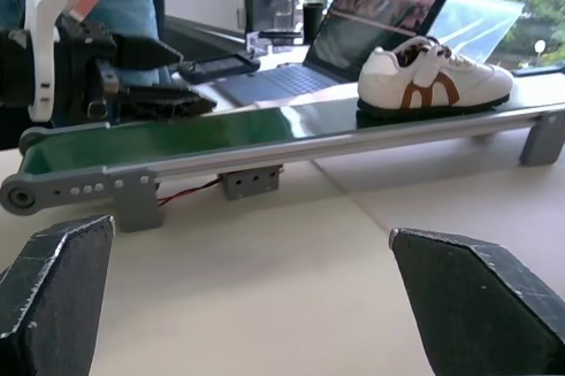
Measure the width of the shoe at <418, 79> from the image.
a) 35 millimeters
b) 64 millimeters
b) 64 millimeters

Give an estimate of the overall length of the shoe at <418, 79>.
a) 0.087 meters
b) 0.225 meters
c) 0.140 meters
c) 0.140 meters

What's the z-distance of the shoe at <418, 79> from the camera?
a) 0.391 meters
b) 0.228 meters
a) 0.391 meters

